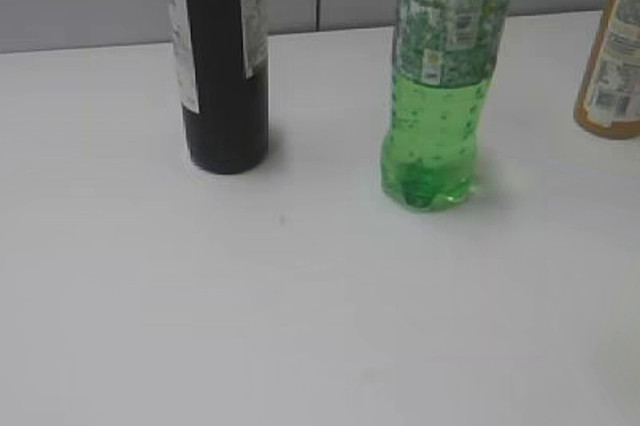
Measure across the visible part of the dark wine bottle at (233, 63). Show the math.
True size ≈ 5.7 cm
Endpoints: (176, 66), (268, 62)
Size in pixels = √((268 - 176)² + (66 - 62)²) = 92 px
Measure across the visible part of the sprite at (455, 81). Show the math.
True size ≈ 5.4 cm
Endpoints: (392, 75), (490, 85)
Size in pixels = √((490 - 392)² + (85 - 75)²) = 99 px
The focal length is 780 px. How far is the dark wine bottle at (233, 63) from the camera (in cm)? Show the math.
Distance = focal length · true size / size in pixels = 780 · 5.7 / 92 = 48.3 cm
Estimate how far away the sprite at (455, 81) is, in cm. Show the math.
Distance = focal length · true size / size in pixels = 780 · 5.4 / 99 = 42.5 cm
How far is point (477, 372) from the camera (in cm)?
40.0
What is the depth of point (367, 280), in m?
0.449
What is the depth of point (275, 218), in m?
0.488
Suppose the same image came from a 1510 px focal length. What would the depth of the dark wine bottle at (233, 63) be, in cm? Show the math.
Distance = focal length · true size / size in pixels = 1510 · 5.7 / 92 = 93.6 cm
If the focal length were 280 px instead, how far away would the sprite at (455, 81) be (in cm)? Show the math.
Distance = focal length · true size / size in pixels = 280 · 5.4 / 99 = 15.3 cm
